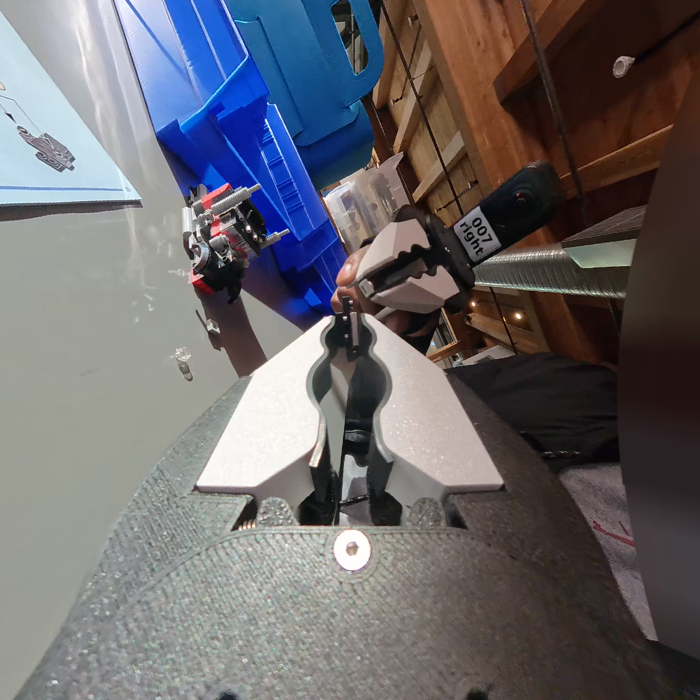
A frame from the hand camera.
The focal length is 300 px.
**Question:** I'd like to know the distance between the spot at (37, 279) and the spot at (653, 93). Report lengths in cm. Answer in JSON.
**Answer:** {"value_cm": 359.7}

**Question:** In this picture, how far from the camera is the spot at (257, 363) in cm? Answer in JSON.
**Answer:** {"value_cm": 24.7}

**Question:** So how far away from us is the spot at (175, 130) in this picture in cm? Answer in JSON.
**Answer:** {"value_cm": 25.3}

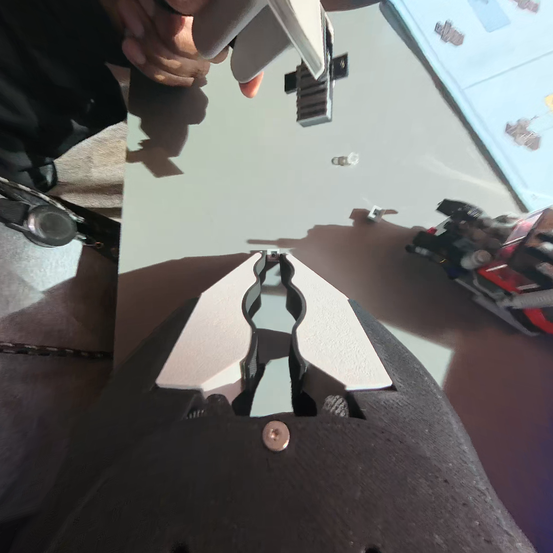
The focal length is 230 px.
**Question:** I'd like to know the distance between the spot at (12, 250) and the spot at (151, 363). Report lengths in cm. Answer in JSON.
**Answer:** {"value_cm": 17.3}

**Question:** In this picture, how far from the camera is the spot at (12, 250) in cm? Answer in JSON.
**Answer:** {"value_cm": 15.7}

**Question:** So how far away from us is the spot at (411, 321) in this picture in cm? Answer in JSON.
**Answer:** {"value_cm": 14.1}

